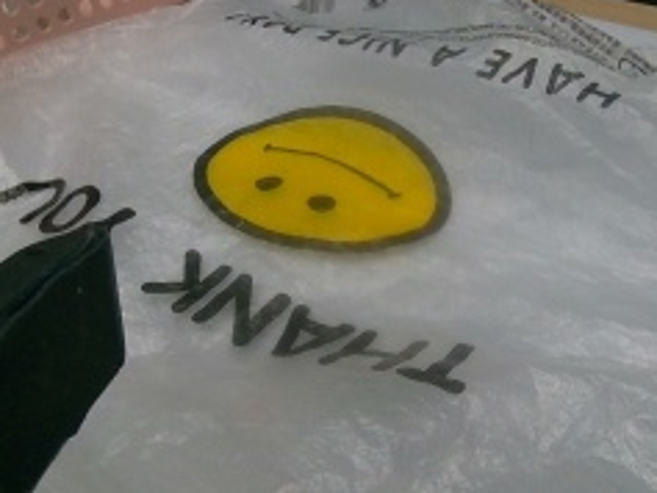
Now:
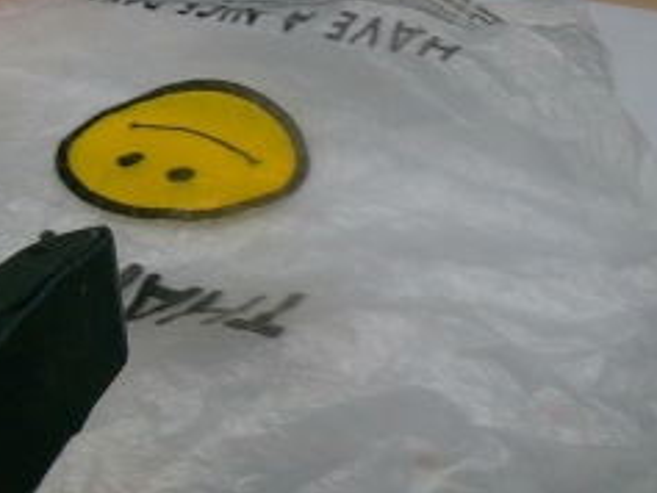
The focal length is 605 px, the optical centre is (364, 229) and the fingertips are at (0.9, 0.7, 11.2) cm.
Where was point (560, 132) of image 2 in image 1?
out of view
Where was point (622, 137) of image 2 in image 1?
out of view
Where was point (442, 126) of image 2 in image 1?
[595, 173]
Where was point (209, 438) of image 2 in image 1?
out of view
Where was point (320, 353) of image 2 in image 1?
[502, 414]
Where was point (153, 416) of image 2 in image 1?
[348, 471]
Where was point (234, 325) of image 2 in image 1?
[408, 374]
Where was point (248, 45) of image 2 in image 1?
[390, 76]
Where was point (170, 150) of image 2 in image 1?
[307, 177]
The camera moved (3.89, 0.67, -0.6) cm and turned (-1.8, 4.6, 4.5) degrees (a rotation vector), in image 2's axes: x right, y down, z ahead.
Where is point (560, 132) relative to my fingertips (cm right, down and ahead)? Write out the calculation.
Match in image 1: out of view, so can't triangulate
Depth: about 26.3 cm
Right of the camera = (x - centre x) * depth / focal length = (560 - 364) * 26.3 / 605 = 8.5 cm
Down from the camera = (y - centre y) * depth / focal length = (132 - 229) * 26.3 / 605 = -4.2 cm
From the fingertips = (right, down, depth) - fingertips = (8.5, -4.2, 26.3) - (0.9, 0.7, 11.2) = (7.6, -4.9, 15.1) cm
Would the fingertips close on that exact spot? no
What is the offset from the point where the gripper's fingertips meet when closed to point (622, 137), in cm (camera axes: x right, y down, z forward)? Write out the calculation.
Match in image 1: out of view, so can't triangulate
Depth: about 25.2 cm
Right of the camera = (x - centre x) * depth / focal length = (622 - 364) * 25.2 / 605 = 10.7 cm
Down from the camera = (y - centre y) * depth / focal length = (137 - 229) * 25.2 / 605 = -3.8 cm
From the fingertips = (right, down, depth) - fingertips = (10.7, -3.8, 25.2) - (0.9, 0.7, 11.2) = (9.8, -4.5, 14.0) cm
Would the fingertips close on that exact spot? no
